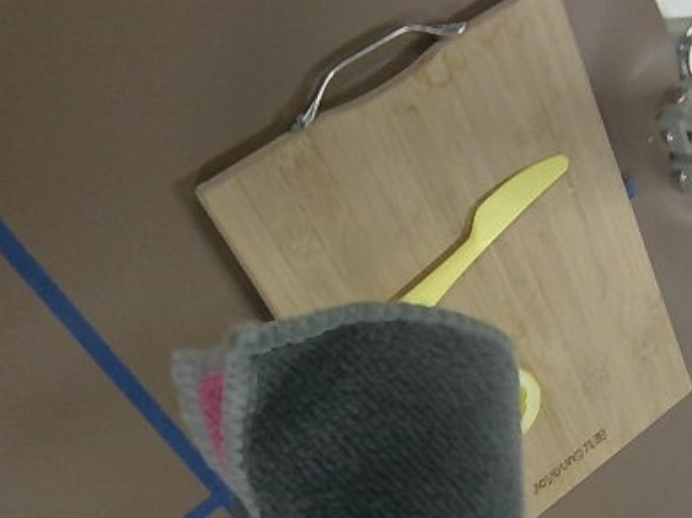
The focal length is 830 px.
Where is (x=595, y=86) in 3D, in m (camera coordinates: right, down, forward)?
(0.158, -0.110, 0.520)

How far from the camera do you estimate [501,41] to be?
47.2 cm

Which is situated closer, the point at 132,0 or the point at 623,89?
the point at 132,0

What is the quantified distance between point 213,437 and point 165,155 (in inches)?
12.13

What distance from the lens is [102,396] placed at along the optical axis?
44.9cm

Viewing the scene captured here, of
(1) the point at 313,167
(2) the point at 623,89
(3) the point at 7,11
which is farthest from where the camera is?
(2) the point at 623,89

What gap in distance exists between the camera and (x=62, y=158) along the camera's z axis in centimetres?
41.5

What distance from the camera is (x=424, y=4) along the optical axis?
1.531 ft

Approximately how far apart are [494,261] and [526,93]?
0.335ft

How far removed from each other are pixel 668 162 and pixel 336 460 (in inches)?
19.21

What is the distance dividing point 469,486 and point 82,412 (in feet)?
1.17

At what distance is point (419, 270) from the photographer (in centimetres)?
48.7

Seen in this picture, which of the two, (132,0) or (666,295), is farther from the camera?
(666,295)

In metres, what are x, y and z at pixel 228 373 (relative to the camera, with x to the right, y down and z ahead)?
(-0.020, 0.020, 0.143)

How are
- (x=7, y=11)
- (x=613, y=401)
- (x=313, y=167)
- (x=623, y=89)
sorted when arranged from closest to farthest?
(x=7, y=11) → (x=313, y=167) → (x=623, y=89) → (x=613, y=401)

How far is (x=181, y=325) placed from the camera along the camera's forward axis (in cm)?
45.6

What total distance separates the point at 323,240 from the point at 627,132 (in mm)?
225

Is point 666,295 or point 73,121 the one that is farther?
point 666,295

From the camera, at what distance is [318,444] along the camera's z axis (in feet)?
0.45

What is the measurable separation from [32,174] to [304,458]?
0.32m

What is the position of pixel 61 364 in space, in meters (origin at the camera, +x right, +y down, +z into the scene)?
(-0.146, 0.055, 0.437)

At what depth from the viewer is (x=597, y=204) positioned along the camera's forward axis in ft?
1.73

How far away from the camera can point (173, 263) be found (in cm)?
44.7
